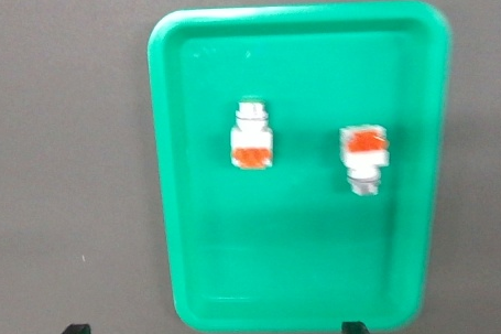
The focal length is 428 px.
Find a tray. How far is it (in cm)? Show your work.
Location: (198, 196)
Edge pixels: (298, 5), (304, 330)
Span in pixels = sqrt((304 - 298)^2 + (330 - 5)^2) = 325 px
Physical span: about 33.3 cm
Depth = focal length * physical span / span in pixels = 428 * 33.3 / 325 = 43.9 cm
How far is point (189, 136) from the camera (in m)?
0.433
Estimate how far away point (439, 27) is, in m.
0.367
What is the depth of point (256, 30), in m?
0.390
